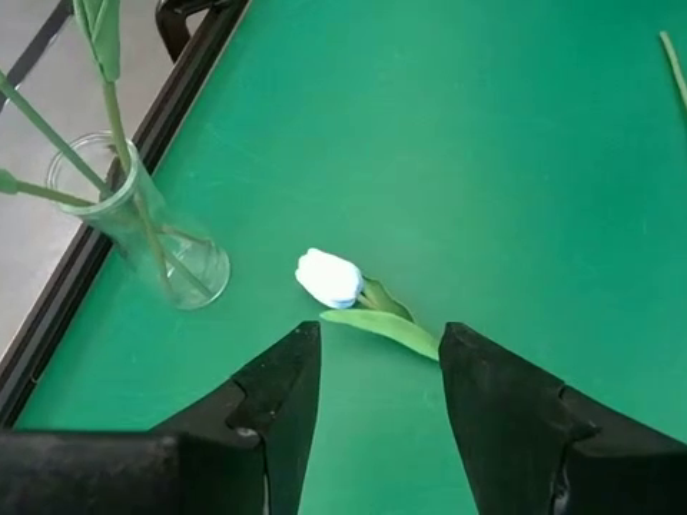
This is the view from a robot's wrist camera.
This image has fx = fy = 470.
Work out how far the white tulip at pixel (331,279) is from the camera's viewpoint.
(1) 1.19 m
(2) 0.77 m
(3) 0.50 m
(4) 0.32 m

4

does the spot at pixel (211,419) sit closer to the lens than the spot at pixel (634,69) does
(1) Yes
(2) No

1

What's the length of the vector from the white tulip at pixel (331,279) to the spot at pixel (342,63)?
(1) 0.23 m
(2) 0.11 m
(3) 0.05 m
(4) 0.49 m

1

Estimate how far the spot at pixel (634,69) lies from the spot at pixel (478,95) in the physical scene.
(1) 0.02 m
(2) 0.14 m
(3) 0.03 m
(4) 0.07 m

2

I'm wondering how far the spot at pixel (211,419) is from the spot at pixel (192,379).
(1) 0.48 m
(2) 0.29 m

2

Calculate the distance from the spot at pixel (454,242) to the spot at pixel (100,251).
(1) 0.12 m
(2) 0.28 m
(3) 0.18 m

2

